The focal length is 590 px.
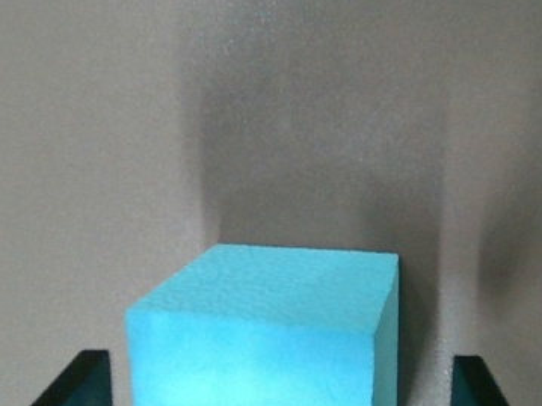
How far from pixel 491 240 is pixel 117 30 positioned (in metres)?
0.132

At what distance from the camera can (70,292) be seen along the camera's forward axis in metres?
0.206

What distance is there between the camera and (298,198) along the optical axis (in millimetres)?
182

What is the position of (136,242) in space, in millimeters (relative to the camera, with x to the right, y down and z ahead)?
(-43, 13, 197)

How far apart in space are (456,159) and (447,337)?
5.6cm

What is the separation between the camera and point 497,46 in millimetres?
161

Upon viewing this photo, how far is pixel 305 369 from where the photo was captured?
12.9 cm

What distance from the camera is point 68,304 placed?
0.207m

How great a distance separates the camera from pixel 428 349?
18.3 cm

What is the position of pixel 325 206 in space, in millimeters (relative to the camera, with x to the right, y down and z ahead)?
(17, 1, 181)

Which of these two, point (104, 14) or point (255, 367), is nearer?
point (255, 367)

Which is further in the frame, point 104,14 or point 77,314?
point 77,314

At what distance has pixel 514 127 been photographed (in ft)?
0.538

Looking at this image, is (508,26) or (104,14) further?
(104,14)

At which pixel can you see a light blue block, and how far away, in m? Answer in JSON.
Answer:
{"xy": [261, 400], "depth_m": 0.134}

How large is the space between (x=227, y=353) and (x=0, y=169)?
115mm

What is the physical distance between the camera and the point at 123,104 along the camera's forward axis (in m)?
0.188

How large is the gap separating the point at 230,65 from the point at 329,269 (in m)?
0.068
